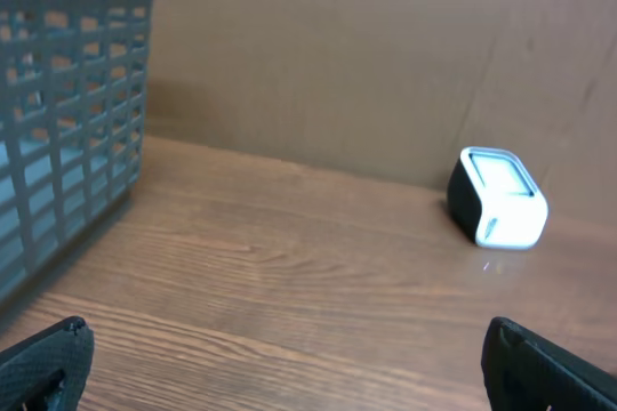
Operator: How far apart are the fingertips and the white barcode scanner seen at 495,199, in inches? Round it.
Robot: The gap is 17 inches.
